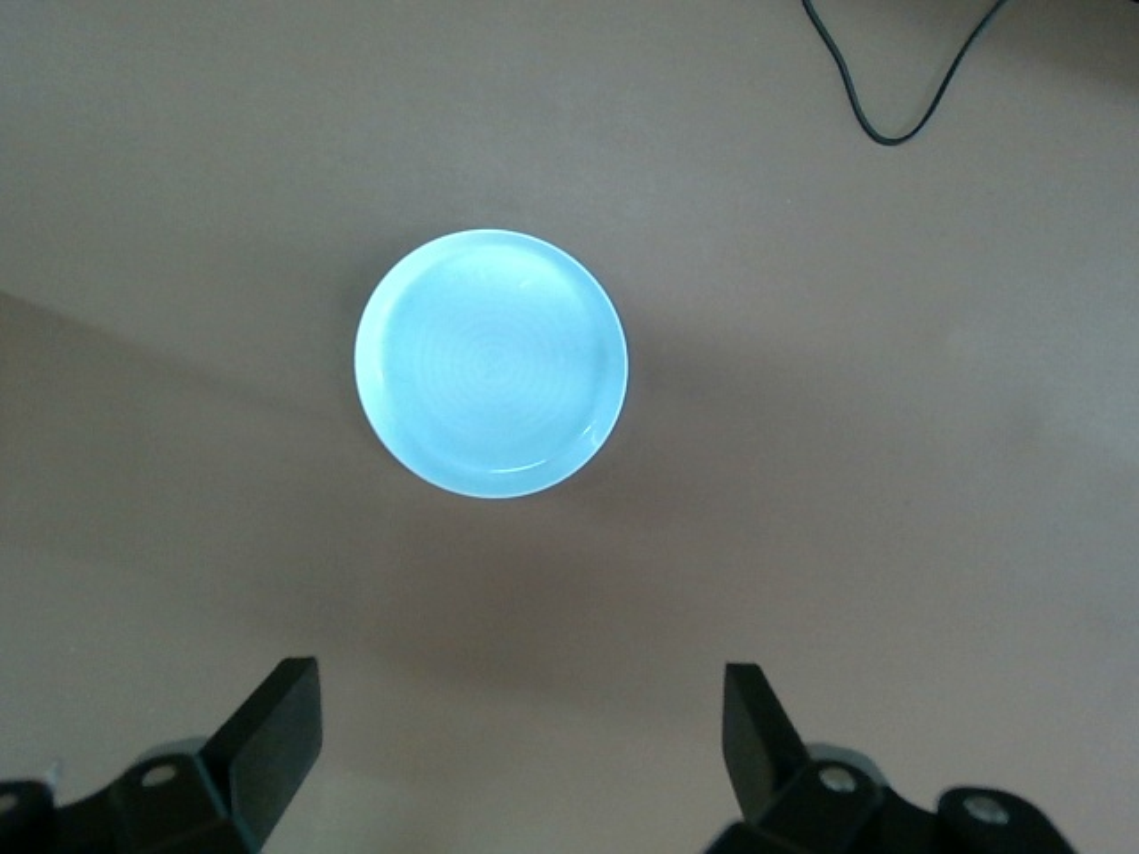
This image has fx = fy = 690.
**Planning a pinch grasp: is the plate @ 492,356 narrower than the 40 cm finger gap?**
Yes

**What's the camera depth reading for the plate @ 492,356 (cm)?**
47.9 cm

